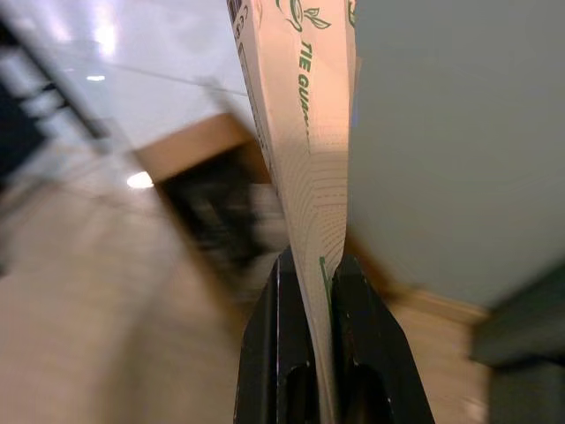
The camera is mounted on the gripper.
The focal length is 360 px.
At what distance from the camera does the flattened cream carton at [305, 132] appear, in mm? 89 mm
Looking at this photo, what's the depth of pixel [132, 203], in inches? 36.0 in
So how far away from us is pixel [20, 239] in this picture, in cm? 85.1 cm
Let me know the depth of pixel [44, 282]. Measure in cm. 80.2 cm
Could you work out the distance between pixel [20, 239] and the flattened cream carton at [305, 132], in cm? 99.2 cm
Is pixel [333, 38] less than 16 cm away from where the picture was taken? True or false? true
